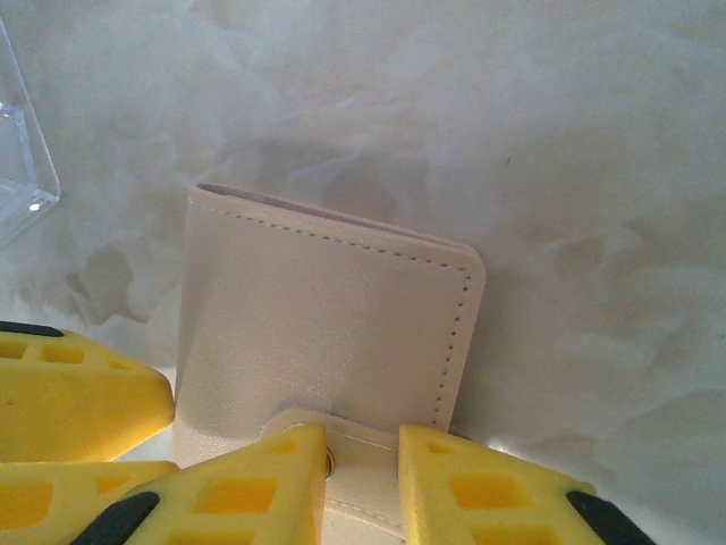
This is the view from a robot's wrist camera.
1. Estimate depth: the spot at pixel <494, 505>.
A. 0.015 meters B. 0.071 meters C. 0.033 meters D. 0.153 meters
B. 0.071 meters
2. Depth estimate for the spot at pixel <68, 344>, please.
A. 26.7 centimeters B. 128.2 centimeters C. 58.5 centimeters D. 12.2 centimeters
D. 12.2 centimeters
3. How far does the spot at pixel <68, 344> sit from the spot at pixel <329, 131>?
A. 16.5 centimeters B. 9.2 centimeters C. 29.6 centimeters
B. 9.2 centimeters
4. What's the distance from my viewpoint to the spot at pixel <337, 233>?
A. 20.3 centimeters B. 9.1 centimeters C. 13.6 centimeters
B. 9.1 centimeters
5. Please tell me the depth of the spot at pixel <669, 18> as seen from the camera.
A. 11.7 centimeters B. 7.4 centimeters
B. 7.4 centimeters
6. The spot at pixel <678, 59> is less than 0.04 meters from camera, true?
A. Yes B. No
B. No
